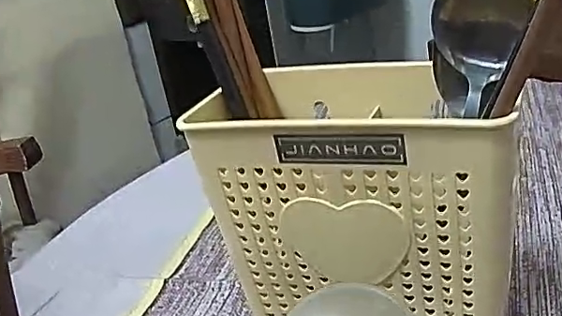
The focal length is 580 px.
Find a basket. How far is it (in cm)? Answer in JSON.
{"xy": [386, 196], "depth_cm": 22.2}
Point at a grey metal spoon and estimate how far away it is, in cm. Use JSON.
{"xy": [480, 13], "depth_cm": 21.3}
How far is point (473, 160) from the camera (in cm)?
20.1
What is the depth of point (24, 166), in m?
0.72
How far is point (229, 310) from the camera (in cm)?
37.2
